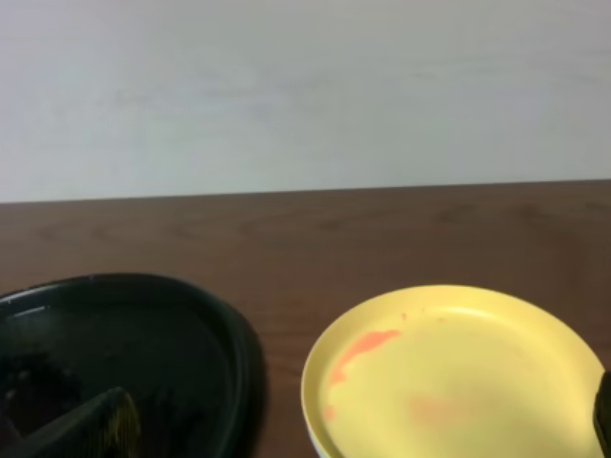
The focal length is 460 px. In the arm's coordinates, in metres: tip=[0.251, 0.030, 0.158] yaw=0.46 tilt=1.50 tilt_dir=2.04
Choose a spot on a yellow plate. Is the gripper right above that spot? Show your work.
Yellow plate: pixel (453, 377)
Going straight down, the gripper lands: below the picture
Offset right in the picture ≈ 0.050 m
Offset up in the picture ≈ 0.169 m
Picture right, in the arm's axes = (cos(yaw), sin(yaw)) = (cos(0.46), sin(0.46)) = (0.896, 0.444)
Picture up, in the arm's axes = (-sin(yaw), cos(yaw)) = (-0.444, 0.896)
Move = offset right × picture right + offset up × picture up = 0.050 × (0.896, 0.444) + 0.169 × (-0.444, 0.896) = (-0.030, 0.174) m
New position = tip + move = (0.251, 0.030) + (-0.030, 0.174) = (0.221, 0.204) m
Length of the move = √((-0.030)² + 0.174²) = 0.177 m
Lined up (within 0.02 m)? 0.177 ≥ 0.02, so no
